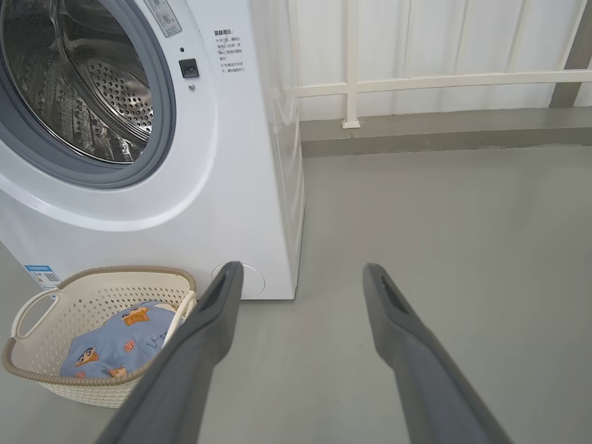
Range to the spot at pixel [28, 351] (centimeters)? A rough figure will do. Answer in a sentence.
From the viewpoint of this photo, the spot at pixel [28, 351] is 47 centimeters away.
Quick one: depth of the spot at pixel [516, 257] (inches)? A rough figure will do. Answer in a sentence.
The z-distance from the camera to the spot at pixel [516, 257] is 26 inches.
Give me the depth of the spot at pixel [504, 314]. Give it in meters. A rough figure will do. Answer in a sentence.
The estimated depth of the spot at pixel [504, 314] from the camera is 0.56 meters.
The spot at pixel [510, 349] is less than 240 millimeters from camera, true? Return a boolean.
False
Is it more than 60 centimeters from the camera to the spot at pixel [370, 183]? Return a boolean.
True
